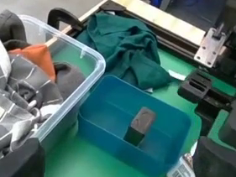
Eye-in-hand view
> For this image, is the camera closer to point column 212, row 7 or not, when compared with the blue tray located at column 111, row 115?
No.
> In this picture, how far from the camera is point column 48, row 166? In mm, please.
447 mm.
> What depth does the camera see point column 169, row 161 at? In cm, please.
48.6 cm.
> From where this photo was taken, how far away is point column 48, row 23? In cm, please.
72.0 cm.
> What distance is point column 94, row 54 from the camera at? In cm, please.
44.1 cm.
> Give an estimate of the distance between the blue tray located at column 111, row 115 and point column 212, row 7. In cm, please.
237.6 cm.
